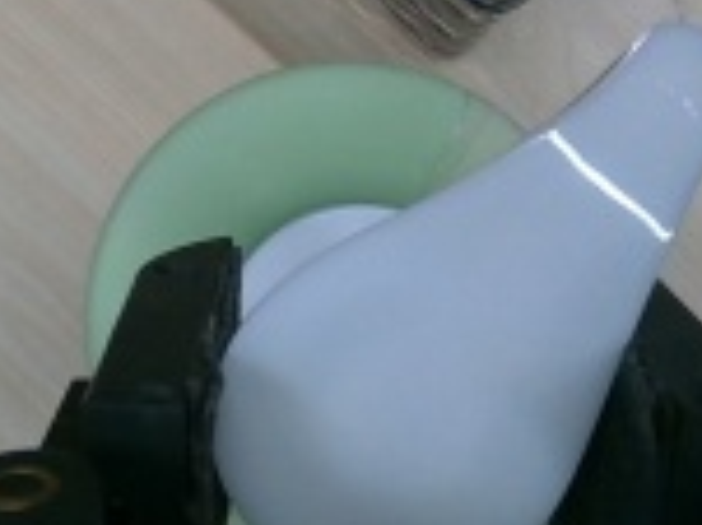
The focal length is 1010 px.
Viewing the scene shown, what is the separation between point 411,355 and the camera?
84 mm

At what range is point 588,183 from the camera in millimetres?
88

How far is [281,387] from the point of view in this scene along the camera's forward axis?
0.280 feet

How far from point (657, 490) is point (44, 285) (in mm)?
278

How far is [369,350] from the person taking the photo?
8.5cm

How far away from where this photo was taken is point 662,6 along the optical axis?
0.337 meters

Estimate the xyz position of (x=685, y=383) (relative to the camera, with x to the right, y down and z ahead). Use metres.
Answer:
(0.026, 0.009, 0.080)

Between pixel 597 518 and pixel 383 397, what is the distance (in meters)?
0.022

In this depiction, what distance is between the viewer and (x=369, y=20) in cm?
33.1

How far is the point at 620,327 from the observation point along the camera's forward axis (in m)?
0.086

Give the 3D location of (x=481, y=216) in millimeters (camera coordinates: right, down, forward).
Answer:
(11, -4, 88)

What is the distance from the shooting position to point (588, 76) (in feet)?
1.101

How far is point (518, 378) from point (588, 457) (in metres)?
0.013

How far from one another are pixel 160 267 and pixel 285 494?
3.2 cm

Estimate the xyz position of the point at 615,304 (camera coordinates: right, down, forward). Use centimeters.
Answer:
(2.2, 0.4, 8.6)

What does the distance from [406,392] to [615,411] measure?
0.018 metres

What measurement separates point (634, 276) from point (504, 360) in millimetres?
14

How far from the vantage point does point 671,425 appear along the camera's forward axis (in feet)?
0.253
